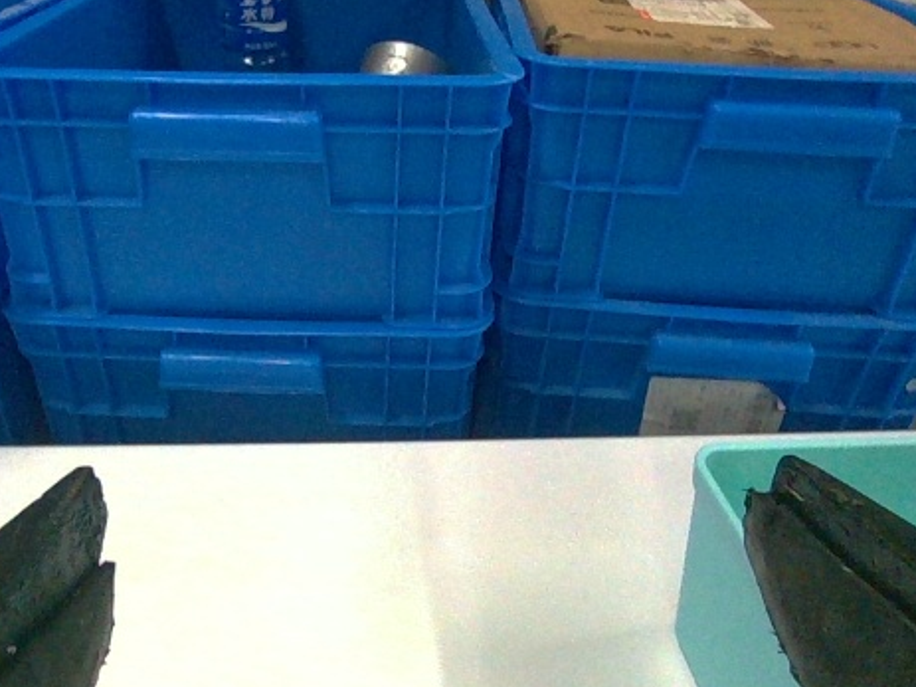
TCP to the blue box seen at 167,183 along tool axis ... 35.2 cm
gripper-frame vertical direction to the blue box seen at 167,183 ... down
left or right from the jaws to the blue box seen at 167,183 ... left
